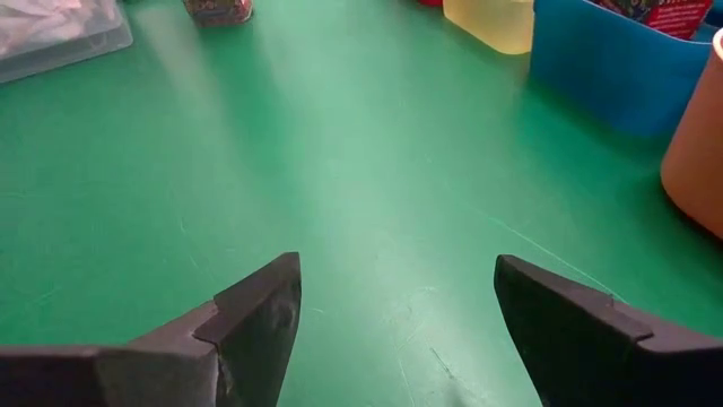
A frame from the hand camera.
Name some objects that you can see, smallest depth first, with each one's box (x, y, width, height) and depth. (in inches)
- terracotta pot: [661, 29, 62, 210]; 6.9 in
- blue plastic bin: [530, 0, 181, 138]; 8.4 in
- clear plastic container: [0, 0, 132, 84]; 14.6 in

